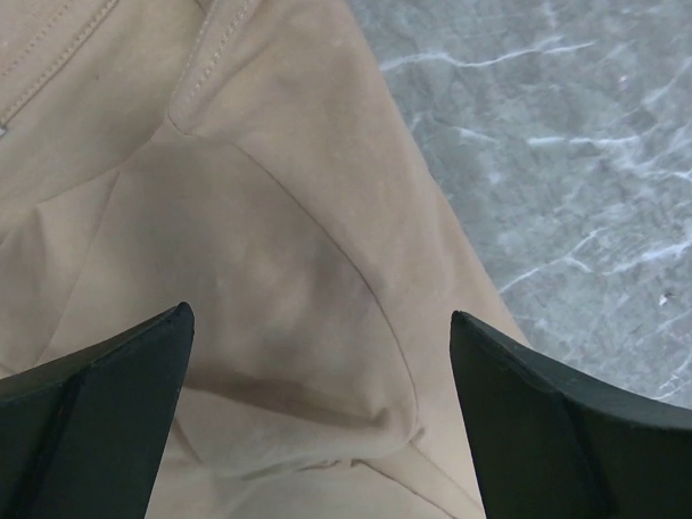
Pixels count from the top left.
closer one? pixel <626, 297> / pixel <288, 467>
Pixel <288, 467> is nearer the lens.
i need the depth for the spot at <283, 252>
That's 20.0 cm.
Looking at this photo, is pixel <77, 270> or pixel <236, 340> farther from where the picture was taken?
The farther one is pixel <236, 340>.
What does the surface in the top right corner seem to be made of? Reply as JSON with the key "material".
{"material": "marble or a marble-look material"}
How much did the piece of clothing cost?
The photo doesn't show what it cost, so I can't tell.
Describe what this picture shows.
A tan garment with visible seams and stitching lies on a grey, white-veined surface, with two dark gripper fingers reaching in from the bottom corners.
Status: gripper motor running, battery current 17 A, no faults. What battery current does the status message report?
The status message reports a battery current of 17 A.
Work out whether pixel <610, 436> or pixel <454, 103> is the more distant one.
Looks like pixel <454, 103>.
